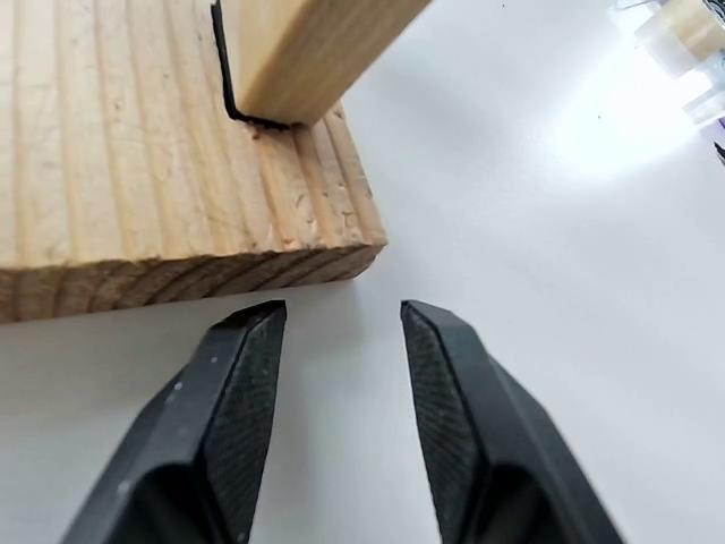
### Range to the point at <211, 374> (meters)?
Estimated at 0.063 m.

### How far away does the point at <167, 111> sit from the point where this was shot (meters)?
That's 0.081 m.

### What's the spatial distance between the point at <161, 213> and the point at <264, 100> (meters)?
~0.037 m

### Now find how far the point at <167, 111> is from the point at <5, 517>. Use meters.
I'd say 0.089 m.

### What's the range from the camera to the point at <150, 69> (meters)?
It's about 0.083 m away.

